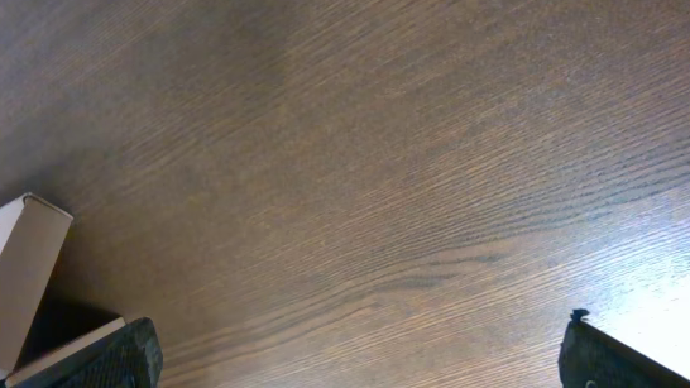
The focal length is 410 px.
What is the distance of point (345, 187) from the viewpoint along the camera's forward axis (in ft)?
1.012

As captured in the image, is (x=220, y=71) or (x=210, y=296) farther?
(x=210, y=296)

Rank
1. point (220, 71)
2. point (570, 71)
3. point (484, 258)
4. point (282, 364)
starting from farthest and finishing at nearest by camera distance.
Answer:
point (282, 364), point (220, 71), point (484, 258), point (570, 71)

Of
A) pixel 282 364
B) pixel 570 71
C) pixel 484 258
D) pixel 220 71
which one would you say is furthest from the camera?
pixel 282 364

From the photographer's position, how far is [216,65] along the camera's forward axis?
322mm

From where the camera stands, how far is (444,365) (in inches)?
12.16

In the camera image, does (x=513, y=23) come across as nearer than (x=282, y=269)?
Yes

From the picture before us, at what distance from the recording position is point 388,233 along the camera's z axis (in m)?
0.305

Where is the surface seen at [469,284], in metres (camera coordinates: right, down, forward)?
(0.091, 0.066, 0.295)

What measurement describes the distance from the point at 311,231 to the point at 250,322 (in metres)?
0.098

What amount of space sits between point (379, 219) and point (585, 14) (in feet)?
0.628

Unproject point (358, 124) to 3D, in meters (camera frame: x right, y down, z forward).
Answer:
(0.010, -0.051, 0.299)

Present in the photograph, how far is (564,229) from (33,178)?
1.480 feet

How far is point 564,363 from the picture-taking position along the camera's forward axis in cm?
9.2

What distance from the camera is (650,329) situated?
26.8 cm

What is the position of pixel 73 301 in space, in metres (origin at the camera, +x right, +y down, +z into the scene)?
(-0.254, 0.101, 0.394)

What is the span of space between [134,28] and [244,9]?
0.324ft

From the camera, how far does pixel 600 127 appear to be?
0.846 feet

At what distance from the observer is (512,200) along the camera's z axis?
0.279 meters

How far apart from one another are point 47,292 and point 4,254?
109 millimetres

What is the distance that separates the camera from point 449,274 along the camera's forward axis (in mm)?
298

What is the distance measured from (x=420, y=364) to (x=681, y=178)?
22.0cm
